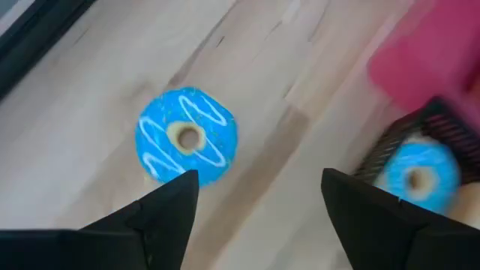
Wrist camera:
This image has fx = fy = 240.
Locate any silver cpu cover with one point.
I don't see any silver cpu cover in this image.
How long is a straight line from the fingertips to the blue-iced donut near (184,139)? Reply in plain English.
101mm away.
